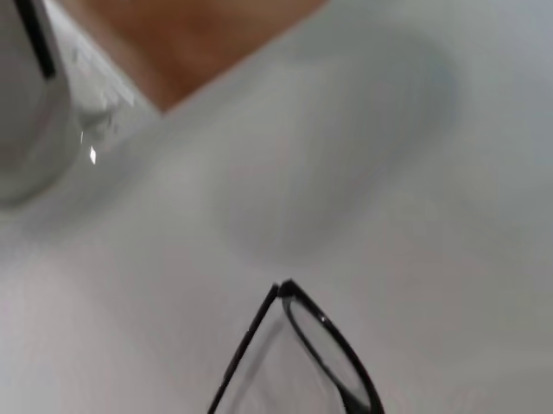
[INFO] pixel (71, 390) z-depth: 22.5 cm.
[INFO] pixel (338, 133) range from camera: 28.9 cm.
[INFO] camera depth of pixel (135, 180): 25.8 cm.
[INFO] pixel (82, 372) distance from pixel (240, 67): 17.5 cm.
